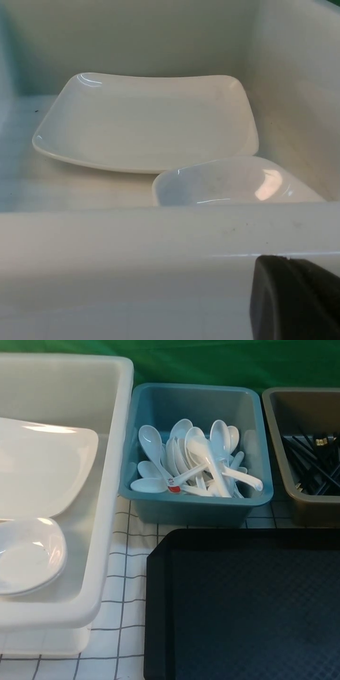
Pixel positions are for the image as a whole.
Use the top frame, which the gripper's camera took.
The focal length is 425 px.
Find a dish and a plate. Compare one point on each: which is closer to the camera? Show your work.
Dish: at (230, 181), depth ≈ 36.9 cm
Plate: at (149, 121), depth ≈ 51.0 cm
Comparison: 36.9 < 51.0
Closer to the camera: dish
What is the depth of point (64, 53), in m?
0.57
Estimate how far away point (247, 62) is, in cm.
59.4
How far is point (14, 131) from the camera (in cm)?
49.2
